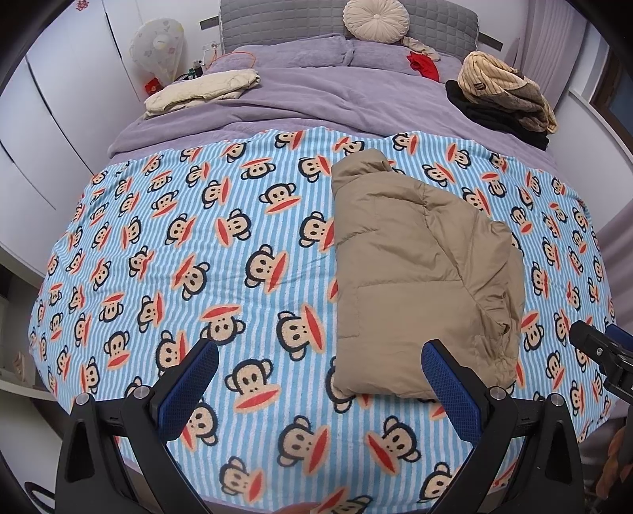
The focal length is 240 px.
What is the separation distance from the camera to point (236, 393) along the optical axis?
0.308 metres

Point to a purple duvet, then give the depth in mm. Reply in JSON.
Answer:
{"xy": [300, 103], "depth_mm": 595}

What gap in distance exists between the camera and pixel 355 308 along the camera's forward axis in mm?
282

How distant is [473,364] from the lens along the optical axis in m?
0.237

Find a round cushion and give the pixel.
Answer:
(376,19)

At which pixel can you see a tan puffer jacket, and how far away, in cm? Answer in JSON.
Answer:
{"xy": [419, 276], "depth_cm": 27.0}

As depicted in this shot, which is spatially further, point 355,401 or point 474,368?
point 355,401

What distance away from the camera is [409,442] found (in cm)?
26.5

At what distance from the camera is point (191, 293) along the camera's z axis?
1.283 ft

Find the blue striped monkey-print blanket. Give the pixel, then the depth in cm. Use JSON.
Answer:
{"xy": [197, 237], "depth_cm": 43.7}

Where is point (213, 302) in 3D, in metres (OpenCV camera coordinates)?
(-0.178, 0.054, 0.383)

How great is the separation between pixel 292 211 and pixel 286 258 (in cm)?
10.2

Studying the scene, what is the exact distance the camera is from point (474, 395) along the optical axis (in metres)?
0.066

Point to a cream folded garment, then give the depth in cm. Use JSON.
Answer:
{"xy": [201, 92], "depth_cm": 61.8}

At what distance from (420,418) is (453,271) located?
212mm

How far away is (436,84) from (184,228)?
1.059 m

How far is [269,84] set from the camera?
0.712 meters

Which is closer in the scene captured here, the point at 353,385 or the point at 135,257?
the point at 353,385

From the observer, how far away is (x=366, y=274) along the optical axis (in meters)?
0.286

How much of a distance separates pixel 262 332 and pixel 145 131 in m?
0.840

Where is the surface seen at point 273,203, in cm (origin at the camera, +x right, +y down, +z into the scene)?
(-9.1, -13.4, 47.0)

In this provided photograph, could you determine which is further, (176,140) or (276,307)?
(176,140)
